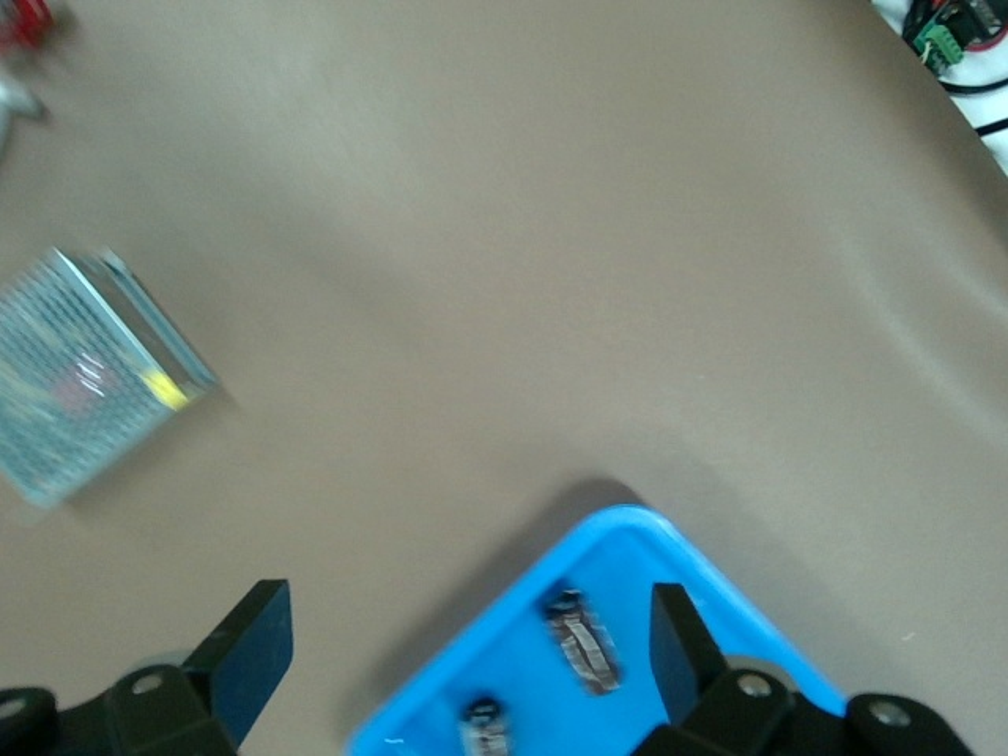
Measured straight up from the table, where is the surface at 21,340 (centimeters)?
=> 3.5 centimeters.
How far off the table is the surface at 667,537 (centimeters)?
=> 3.0 centimeters.
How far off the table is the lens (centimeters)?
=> 37.9 centimeters.
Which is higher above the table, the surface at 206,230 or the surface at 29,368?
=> The surface at 29,368.
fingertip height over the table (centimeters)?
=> 22.4 centimeters.
